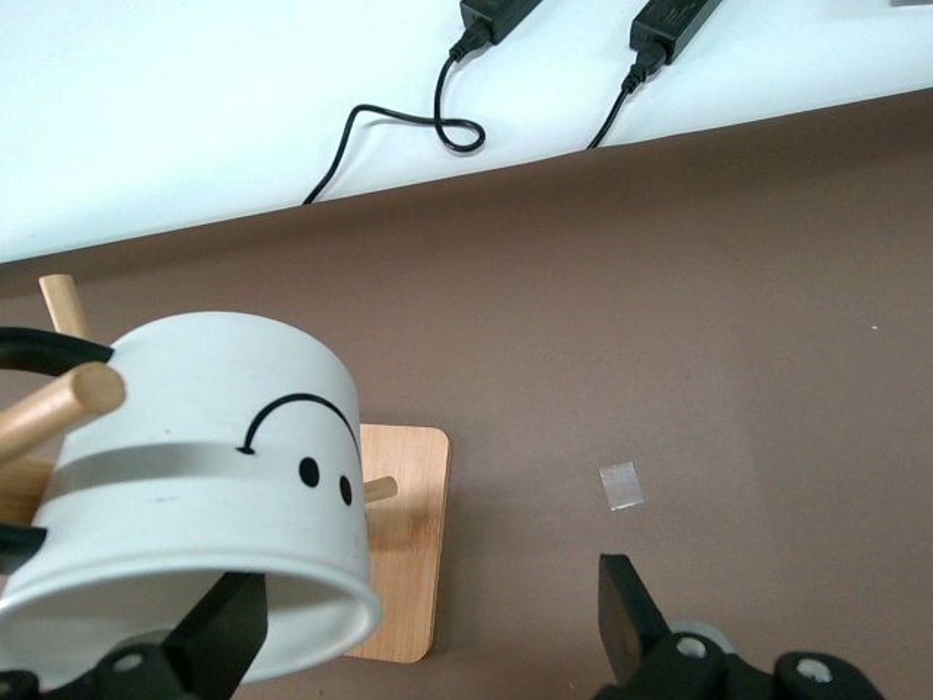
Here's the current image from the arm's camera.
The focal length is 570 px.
I need to line up with the wooden peg seen at [60, 409]. How far sideways in cm?
left 6.4

How far above or below the gripper's pointing line is the wooden peg seen at [60, 409] in the wrist camera image in cm?
up 5.8

